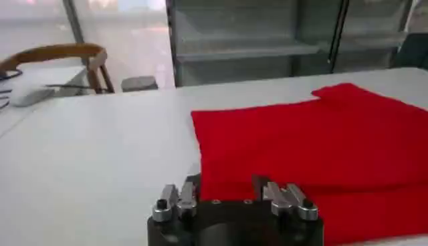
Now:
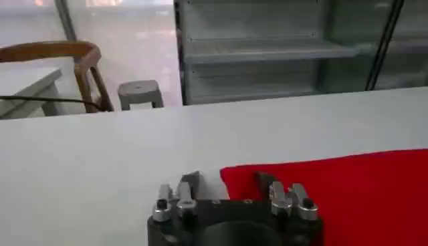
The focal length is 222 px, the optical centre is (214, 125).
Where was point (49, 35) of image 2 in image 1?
[61, 38]
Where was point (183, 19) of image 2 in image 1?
[176, 23]
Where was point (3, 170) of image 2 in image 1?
[85, 116]
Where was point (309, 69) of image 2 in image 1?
[285, 64]
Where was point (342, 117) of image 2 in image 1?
[265, 91]
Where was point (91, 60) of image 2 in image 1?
[100, 59]
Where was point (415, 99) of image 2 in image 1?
[315, 81]
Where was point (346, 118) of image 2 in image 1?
[267, 92]
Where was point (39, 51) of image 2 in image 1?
[55, 52]
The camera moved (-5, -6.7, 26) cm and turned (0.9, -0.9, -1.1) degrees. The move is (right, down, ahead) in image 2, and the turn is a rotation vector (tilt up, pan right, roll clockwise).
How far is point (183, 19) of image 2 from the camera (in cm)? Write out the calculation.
Same point in image 1: (176, 23)
Lens distortion: small
With the camera's turn undone = (176, 23) rotated by (-0.9, 0.9, 1.1) degrees = (182, 27)
Shift in y = 27 - 19 = 8 px, too small to triangulate
Depth ≈ 126.6 cm
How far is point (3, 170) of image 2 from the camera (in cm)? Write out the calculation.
Same point in image 1: (85, 116)
Lens distortion: small
With the camera's turn undone = (85, 116) rotated by (-0.9, 0.9, 1.1) degrees = (90, 117)
Shift in x = 90 - 3 = 87 px
Pixels from centre = 90 - 214 = -124 px
Depth = (focal length * move right - pixels from centre * move ahead) / shift = (222 * (-5) - (-124) * 26) / 87 = (-1110 - (-3224)) / 87 = 2114 / 87 = 24.3 cm
